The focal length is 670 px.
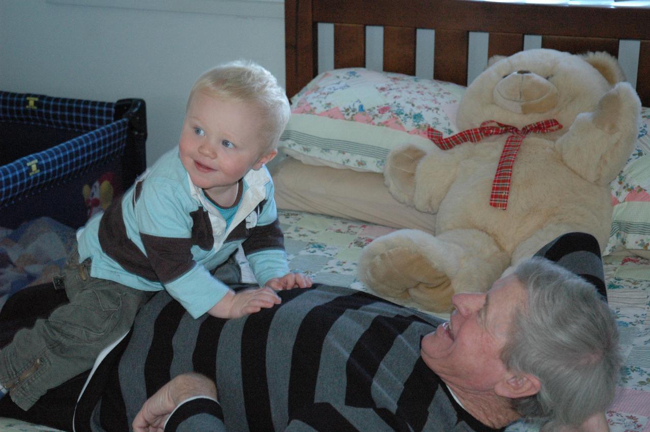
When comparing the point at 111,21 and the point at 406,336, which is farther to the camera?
the point at 111,21

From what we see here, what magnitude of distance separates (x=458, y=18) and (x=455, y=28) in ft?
0.11

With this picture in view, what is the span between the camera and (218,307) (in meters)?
1.25

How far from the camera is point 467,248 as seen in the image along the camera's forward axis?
1.66 metres

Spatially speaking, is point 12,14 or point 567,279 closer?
point 567,279

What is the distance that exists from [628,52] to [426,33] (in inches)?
27.6

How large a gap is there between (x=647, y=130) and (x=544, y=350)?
1.17 metres

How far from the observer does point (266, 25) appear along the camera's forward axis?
2707 millimetres

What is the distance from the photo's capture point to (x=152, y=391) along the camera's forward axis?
122cm

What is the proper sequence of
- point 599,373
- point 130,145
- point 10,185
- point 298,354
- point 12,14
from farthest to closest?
1. point 12,14
2. point 130,145
3. point 10,185
4. point 298,354
5. point 599,373

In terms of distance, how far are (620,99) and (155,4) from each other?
198 centimetres

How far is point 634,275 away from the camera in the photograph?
1788 mm

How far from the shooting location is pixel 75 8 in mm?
3014

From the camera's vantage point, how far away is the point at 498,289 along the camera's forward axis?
3.49 feet

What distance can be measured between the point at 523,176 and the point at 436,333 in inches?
30.0

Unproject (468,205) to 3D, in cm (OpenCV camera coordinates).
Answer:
(38, -3, 177)

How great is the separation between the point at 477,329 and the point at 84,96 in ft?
8.57

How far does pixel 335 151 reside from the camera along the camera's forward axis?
2.11 metres

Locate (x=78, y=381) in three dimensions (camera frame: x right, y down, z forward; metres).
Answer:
(-0.48, 0.32, 1.31)

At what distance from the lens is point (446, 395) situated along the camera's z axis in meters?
1.10

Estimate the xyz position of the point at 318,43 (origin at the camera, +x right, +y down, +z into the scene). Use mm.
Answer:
(-26, -659, 2555)

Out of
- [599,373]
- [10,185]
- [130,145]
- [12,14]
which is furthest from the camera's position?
[12,14]

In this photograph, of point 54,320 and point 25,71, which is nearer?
point 54,320
